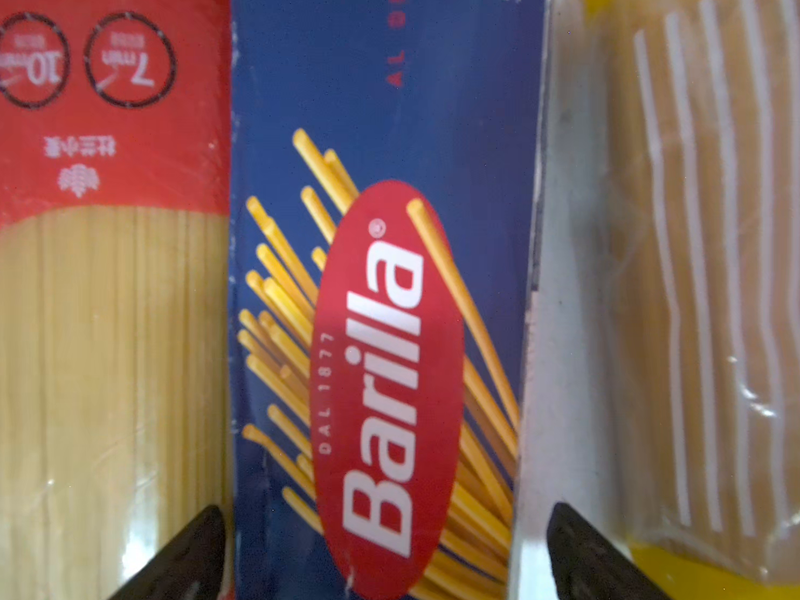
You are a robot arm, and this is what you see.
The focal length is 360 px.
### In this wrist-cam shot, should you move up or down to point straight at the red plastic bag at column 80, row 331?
Up

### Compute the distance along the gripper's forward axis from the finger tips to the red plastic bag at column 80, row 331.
1.8 cm

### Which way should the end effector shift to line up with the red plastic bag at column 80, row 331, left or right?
Left

